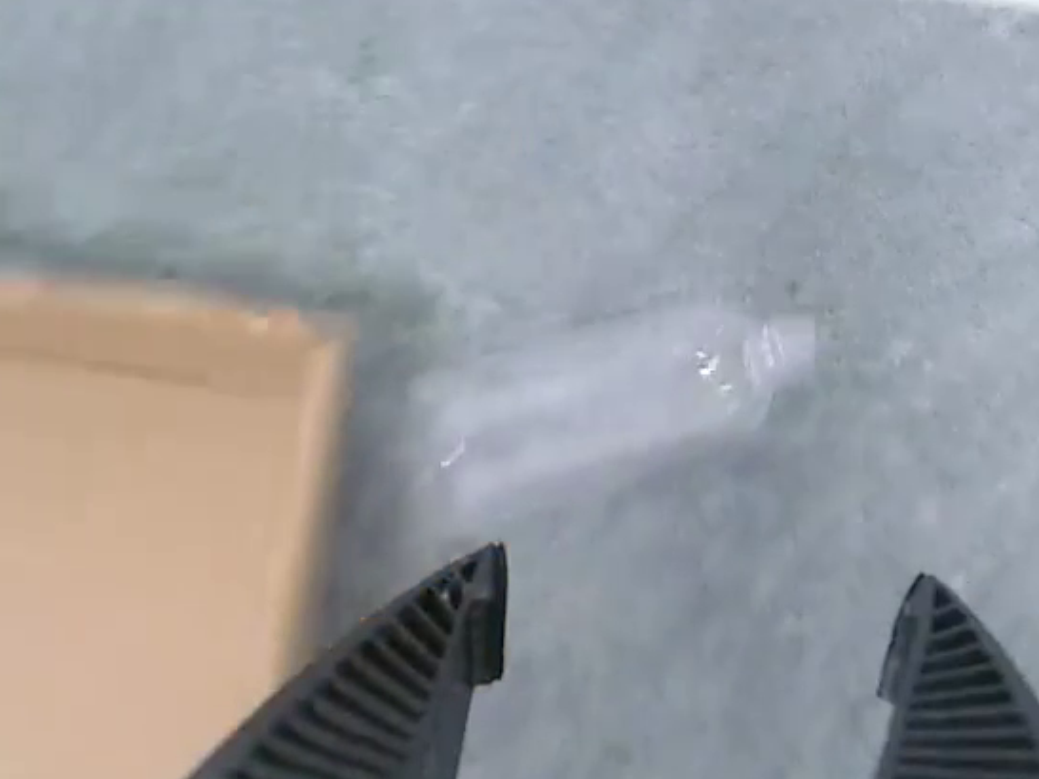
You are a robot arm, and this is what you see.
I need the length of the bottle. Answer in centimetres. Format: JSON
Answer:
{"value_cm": 12.8}
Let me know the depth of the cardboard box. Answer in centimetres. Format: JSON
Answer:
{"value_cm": 23.1}
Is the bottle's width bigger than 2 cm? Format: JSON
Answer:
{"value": true}
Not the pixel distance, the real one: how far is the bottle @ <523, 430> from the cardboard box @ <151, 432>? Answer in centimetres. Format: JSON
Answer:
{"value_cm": 10.0}
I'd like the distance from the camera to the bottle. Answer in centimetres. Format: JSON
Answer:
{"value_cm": 24.6}
